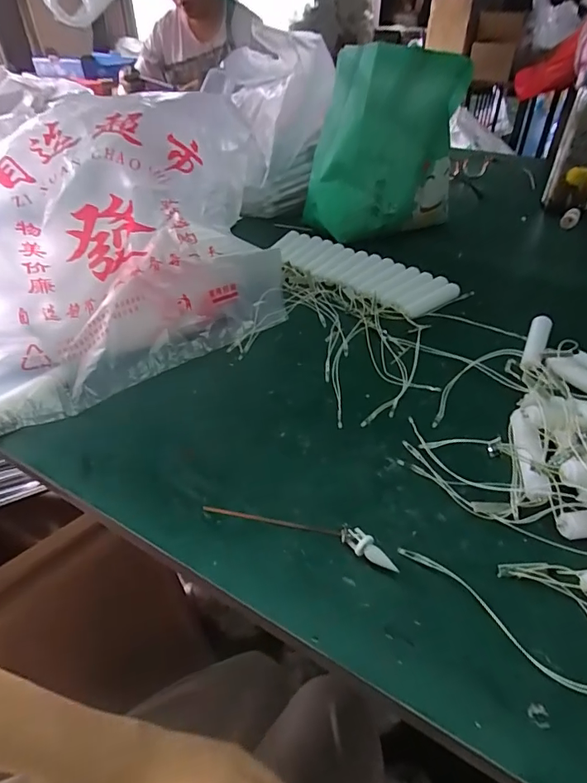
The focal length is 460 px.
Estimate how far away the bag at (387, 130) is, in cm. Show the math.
Endpoints: (392, 43), (355, 241)
True span ≈ 29.6 cm
Span in the image = √((392 − 355)² + (241 − 43)²) = 201 px
Depth = focal length × true span / span in the image = 460 × 29.6 / 201 = 67.7 cm
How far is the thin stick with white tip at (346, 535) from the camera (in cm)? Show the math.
Endpoints: (202, 507), (399, 570)
True span ≈ 14.2 cm
Span in the image = √((399 − 202)² + (570 − 507)²) = 207 px
Depth = focal length × true span / span in the image = 460 × 14.2 / 207 = 31.6 cm
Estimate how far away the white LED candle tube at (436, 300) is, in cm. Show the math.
Endpoints: (407, 314), (459, 288)
True span ≈ 7.1 cm
Span in the image = √((459 − 407)² + (314 − 288)²) = 58 px
Depth = focal length × true span / span in the image = 460 × 7.1 / 58 = 56.3 cm
